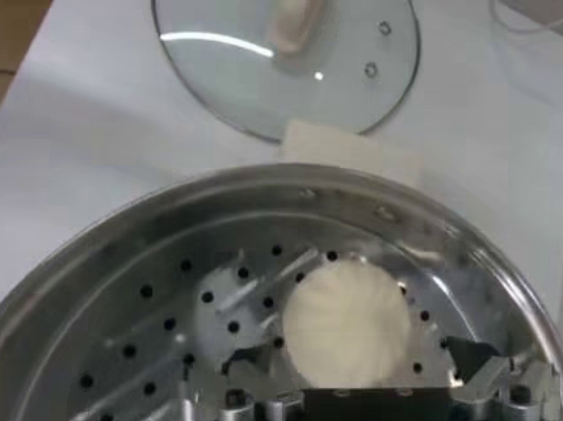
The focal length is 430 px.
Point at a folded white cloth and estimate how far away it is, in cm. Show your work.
Location: (353, 147)
Edge pixels: (284, 139), (421, 167)
Size in pixels = sqrt((421 - 284)^2 + (167 - 139)^2) = 140 px
Physical size ≈ 7.8 cm
Distance = focal length * physical size / size in pixels = 430 * 7.8 / 140 = 24.0 cm
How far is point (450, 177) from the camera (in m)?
0.488
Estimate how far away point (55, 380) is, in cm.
22.1
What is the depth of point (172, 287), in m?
0.248
